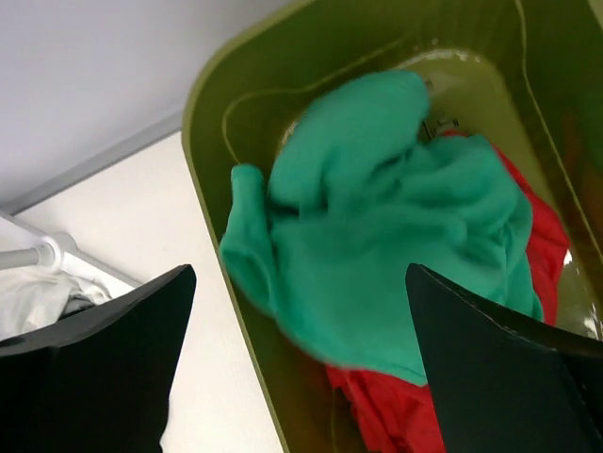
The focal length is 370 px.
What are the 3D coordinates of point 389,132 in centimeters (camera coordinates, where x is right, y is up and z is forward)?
(6.2, 7.0, 26.0)

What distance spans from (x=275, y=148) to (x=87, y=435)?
1.151ft

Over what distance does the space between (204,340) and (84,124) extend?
31.7cm

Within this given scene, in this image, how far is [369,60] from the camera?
0.351 m

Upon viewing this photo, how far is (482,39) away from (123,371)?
1.253ft

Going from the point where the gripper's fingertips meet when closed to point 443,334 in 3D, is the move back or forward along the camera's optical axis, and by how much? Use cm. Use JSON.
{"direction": "back", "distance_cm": 3.6}

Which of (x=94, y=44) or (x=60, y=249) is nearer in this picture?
(x=94, y=44)

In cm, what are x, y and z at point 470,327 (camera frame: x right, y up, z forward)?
(4.3, -2.5, 9.4)

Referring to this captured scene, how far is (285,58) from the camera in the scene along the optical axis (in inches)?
12.26

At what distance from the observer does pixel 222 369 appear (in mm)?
471

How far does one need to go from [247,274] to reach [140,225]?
0.320 meters

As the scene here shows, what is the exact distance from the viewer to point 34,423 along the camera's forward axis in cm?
6.4

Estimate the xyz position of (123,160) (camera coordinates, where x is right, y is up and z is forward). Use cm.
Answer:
(-25.9, 10.2, 53.1)

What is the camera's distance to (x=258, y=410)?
1.495 ft

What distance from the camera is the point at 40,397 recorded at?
0.064 m

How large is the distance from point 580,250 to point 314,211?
0.245 meters

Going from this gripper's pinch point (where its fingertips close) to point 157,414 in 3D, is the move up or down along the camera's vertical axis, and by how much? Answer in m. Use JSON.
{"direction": "down", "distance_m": 0.040}

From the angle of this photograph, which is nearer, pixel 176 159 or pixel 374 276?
pixel 374 276

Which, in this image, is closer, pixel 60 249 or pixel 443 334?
pixel 443 334

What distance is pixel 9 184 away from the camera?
0.553 m

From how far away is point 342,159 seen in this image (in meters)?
0.259

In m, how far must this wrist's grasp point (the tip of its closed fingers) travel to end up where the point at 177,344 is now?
0.052

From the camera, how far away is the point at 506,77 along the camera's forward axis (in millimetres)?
346

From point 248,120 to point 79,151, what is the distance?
0.324 metres

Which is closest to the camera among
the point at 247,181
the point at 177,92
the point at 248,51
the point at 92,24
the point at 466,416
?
the point at 466,416

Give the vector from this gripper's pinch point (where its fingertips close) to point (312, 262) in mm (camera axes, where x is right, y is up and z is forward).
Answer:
(8, -4, 105)

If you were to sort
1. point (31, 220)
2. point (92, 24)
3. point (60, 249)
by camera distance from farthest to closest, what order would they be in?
1. point (31, 220)
2. point (60, 249)
3. point (92, 24)
